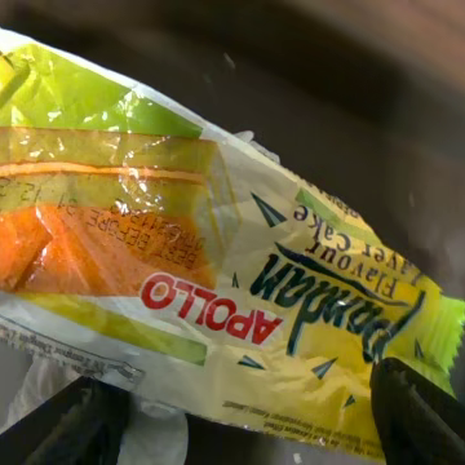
Q1. Left or right: where is the Apollo cake wrapper at (153,246) relative to the jaws?
A1. left

Q2. To point my fingers straight at the Apollo cake wrapper at (153,246), up or down in my image?
A2. up

